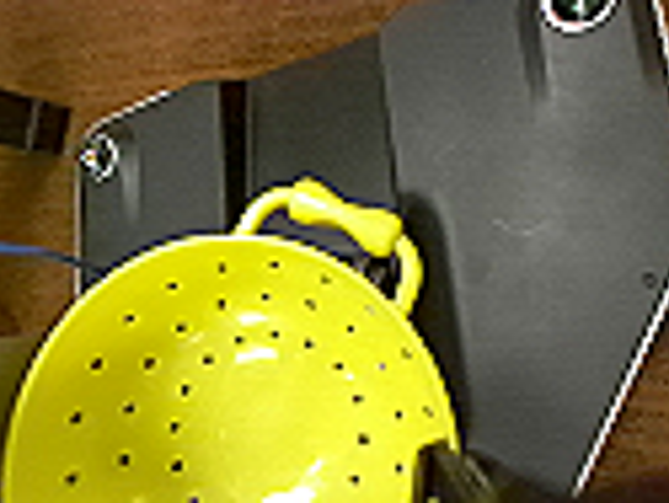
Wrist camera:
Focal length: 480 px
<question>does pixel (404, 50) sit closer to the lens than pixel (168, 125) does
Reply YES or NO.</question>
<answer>YES</answer>
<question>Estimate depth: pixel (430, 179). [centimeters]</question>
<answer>41</answer>
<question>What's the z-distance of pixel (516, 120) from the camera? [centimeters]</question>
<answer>39</answer>
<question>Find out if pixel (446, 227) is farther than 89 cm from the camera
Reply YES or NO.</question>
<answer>NO</answer>
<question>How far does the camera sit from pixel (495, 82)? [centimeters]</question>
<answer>40</answer>
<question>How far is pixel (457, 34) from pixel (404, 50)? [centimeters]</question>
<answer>5</answer>
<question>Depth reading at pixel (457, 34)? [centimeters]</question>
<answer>42</answer>
